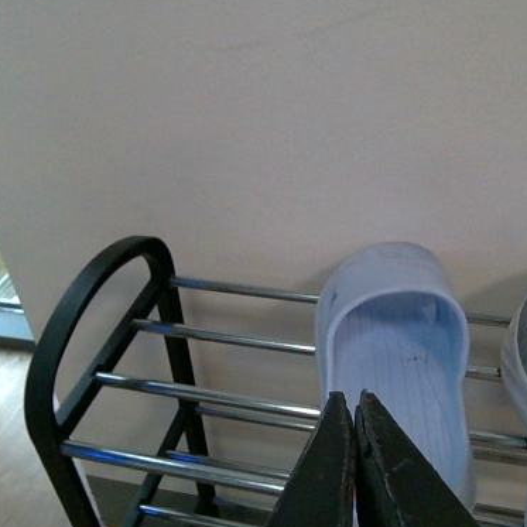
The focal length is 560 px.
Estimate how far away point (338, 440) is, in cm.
8.3
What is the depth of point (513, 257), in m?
0.440
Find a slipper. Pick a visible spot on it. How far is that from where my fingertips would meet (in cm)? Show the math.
Where the fingertips would meet: at (351, 408), depth: about 10.0 cm
Slipper: at (393, 339), depth: about 39.9 cm
Forward = object depth - fingertip depth = 39.9 - 10.0 = 29.9 cm
Right of the fingertips: about 5.3 cm
Down from the fingertips: about 1.8 cm
Distance = sqrt(forward^2 + right^2 + down^2) = sqrt(29.9^2 + 5.3^2 + 1.8^2) = 30.4 cm
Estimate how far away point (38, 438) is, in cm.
34.1
